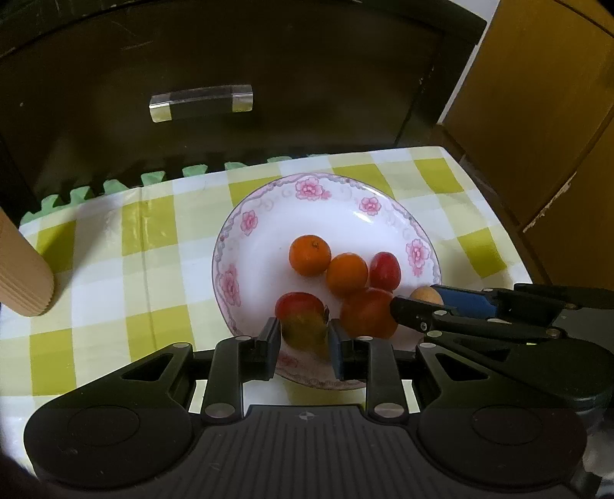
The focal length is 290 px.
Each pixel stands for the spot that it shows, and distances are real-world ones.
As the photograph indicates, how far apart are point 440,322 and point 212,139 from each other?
0.819 ft

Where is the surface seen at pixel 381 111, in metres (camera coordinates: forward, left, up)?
(0.274, -0.081, 0.160)

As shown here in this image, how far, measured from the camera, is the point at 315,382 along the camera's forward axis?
0.169 m

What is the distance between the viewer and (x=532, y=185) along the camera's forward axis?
1.740 ft

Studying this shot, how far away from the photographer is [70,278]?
0.192 meters

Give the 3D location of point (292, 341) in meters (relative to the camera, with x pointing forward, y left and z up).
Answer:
(0.183, 0.009, -0.054)

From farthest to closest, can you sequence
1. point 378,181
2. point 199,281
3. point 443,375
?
1. point 378,181
2. point 199,281
3. point 443,375

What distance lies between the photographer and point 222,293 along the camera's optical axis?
18.6 centimetres

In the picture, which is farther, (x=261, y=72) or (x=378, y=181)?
(x=378, y=181)

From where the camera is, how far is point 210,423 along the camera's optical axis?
0.184ft

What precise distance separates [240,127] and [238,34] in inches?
3.76

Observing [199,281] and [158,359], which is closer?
[158,359]

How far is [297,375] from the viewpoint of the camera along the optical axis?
0.169m

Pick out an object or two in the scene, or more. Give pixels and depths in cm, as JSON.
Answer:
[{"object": "small brownish fruit", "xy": [427, 295], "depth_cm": 17.2}]

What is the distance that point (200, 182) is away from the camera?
0.860 feet

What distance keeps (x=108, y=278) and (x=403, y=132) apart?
34.6 centimetres

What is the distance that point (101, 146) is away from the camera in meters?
0.208

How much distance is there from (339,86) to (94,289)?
0.942 feet
